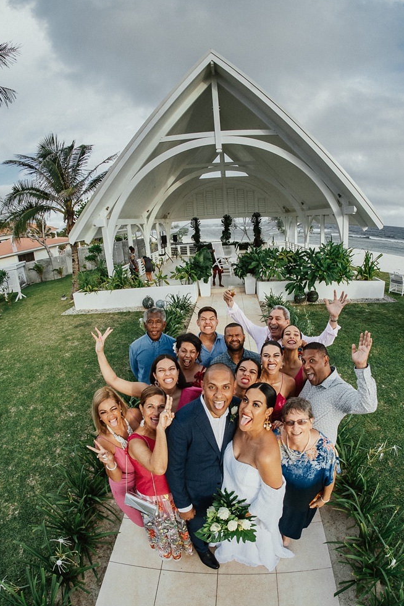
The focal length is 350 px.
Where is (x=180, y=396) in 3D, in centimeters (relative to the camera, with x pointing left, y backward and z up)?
(19, -301, -83)

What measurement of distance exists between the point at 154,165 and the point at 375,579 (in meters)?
10.5

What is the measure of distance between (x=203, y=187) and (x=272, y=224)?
22.3 m

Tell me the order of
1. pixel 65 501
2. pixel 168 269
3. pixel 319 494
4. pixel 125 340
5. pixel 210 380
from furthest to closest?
pixel 168 269 > pixel 125 340 > pixel 65 501 > pixel 319 494 > pixel 210 380

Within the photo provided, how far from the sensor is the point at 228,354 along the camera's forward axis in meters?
3.54

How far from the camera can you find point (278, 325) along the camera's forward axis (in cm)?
386

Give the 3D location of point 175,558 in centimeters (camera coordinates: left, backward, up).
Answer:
(23, -298, -228)

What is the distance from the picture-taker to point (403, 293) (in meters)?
11.2

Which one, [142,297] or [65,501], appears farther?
[142,297]

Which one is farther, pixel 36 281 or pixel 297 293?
pixel 36 281

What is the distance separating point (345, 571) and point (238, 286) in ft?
36.1

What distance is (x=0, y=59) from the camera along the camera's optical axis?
9.22m

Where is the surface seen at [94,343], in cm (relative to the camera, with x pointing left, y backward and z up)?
(279, -904, -106)

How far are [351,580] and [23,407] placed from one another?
222 inches

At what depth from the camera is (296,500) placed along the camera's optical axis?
8.73 feet

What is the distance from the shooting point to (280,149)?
33.8 ft

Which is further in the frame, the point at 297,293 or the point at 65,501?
the point at 297,293

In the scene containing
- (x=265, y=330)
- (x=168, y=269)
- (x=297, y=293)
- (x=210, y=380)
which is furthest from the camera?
(x=168, y=269)

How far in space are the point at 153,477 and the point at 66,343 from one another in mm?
7062

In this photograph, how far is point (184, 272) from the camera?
11.5 metres

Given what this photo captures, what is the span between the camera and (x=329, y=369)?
2902 mm

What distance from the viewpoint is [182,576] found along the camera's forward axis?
9.43 feet

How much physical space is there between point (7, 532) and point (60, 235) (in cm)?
4699
